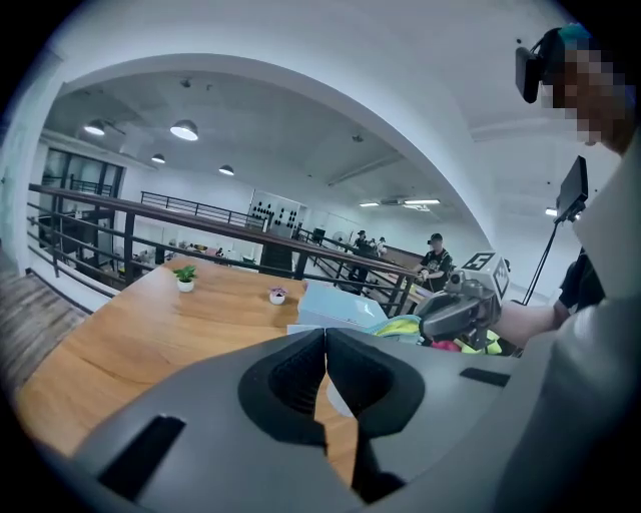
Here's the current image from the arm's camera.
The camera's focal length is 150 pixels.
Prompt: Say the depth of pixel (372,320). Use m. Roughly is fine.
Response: 0.47 m

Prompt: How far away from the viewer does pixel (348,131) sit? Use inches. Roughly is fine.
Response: 110 in

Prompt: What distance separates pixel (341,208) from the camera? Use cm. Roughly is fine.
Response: 648 cm

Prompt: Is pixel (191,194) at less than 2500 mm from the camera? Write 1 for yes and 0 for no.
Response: 0

